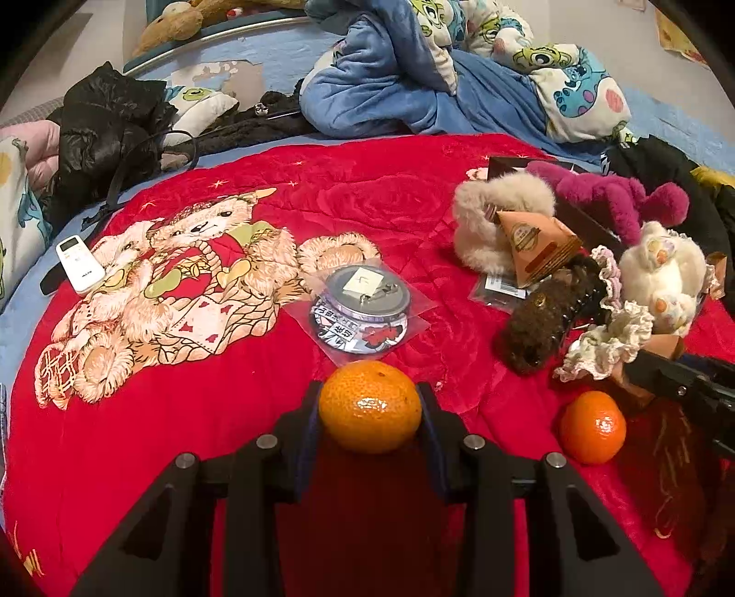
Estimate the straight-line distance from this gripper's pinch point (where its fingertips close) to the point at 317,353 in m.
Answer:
0.033

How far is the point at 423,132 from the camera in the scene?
0.592 metres

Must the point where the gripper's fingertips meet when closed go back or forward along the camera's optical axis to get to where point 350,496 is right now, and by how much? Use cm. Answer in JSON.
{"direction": "back", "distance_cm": 3.5}

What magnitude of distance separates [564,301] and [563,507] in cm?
12.3

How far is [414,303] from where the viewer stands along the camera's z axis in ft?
0.574

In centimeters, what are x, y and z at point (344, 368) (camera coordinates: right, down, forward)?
(-0.9, 2.0, 10.5)

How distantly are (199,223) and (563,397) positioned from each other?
35.4cm

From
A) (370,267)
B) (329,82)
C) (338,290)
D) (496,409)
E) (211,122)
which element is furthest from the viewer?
(211,122)

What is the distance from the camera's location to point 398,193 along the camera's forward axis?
30.1cm

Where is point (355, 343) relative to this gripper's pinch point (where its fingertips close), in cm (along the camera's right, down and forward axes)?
(-0.6, -2.0, 1.6)

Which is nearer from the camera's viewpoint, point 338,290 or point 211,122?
point 338,290

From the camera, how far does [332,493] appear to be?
0.096 metres

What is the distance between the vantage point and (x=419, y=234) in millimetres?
235

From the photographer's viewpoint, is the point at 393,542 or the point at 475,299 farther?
the point at 475,299

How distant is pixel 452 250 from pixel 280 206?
19.1cm

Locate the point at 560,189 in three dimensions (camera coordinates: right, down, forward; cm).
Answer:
(19.5, -12.7, 21.6)

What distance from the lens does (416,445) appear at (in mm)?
111

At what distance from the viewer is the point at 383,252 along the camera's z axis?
215mm

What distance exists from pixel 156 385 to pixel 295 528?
108 mm

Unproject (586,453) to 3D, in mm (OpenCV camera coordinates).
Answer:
(101, 64, 89)

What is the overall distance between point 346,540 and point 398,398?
0.201 feet

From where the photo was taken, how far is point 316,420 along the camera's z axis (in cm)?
9.5

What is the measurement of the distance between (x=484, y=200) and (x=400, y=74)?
0.670 m

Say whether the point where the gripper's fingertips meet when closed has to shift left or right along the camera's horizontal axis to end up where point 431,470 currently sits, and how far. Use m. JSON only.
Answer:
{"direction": "right", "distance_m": 0.020}

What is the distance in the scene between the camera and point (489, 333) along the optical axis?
15.5 cm

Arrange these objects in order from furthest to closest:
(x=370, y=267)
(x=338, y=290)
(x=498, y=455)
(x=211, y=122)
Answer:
(x=211, y=122)
(x=370, y=267)
(x=338, y=290)
(x=498, y=455)

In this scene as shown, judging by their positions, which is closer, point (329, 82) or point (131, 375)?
point (131, 375)
